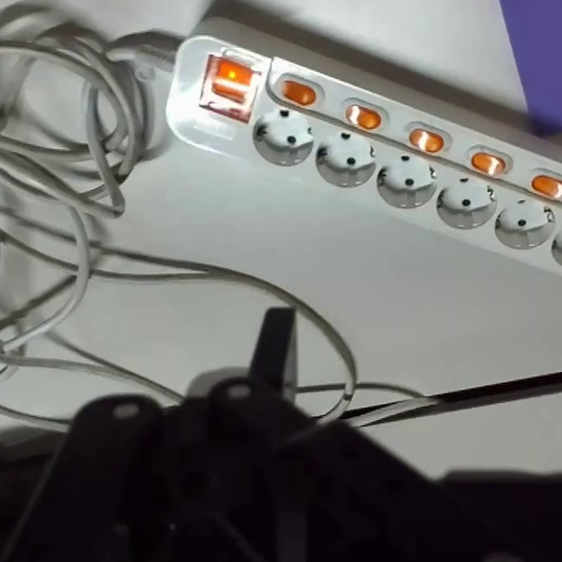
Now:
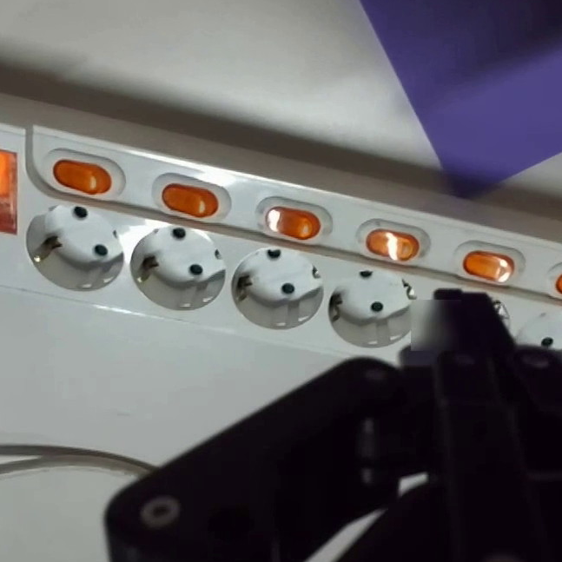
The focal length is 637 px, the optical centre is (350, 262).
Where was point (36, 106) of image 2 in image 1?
[272, 40]
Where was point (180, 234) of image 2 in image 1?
[346, 136]
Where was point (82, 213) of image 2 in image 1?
[286, 114]
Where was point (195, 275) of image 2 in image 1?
[350, 165]
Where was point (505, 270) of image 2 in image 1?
[559, 190]
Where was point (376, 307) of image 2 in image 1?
[466, 202]
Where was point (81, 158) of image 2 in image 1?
[299, 81]
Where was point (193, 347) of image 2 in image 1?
[331, 212]
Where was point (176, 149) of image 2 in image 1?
[361, 83]
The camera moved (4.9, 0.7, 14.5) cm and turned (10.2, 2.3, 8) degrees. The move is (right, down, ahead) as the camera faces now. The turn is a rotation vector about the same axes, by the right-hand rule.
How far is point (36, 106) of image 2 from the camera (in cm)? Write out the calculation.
Match in image 1: (272, 40)
Lens distortion: small
Corrected for the turn = (272, 40) rotated by (-10.2, -2.3, -8) degrees = (228, 174)
Disparity in x = 228 - 36 = 192 px
Pixels from centre = 228 - 350 = -122 px
Depth = (focal length · move right - pixels from centre · move ahead) / disparity = (637 · 4.9 - (-122) · 14.5) / 192 = (3121.3 - (-1769)) / 192 = 4890.3 / 192 = 25.5 cm
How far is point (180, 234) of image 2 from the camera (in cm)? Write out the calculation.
Match in image 1: (346, 136)
Lens distortion: small
Corrected for the turn = (346, 136) rotated by (-10.2, -2.3, -8) degrees = (311, 254)
Disparity in x = 311 - 180 = 131 px
Pixels from centre = 311 - 350 = -39 px
Depth = (focal length · move right - pixels from centre · move ahead) / disparity = (637 · 4.9 - (-39) · 14.5) / 131 = (3121.3 - (-565.5)) / 131 = 3686.8 / 131 = 28.1 cm
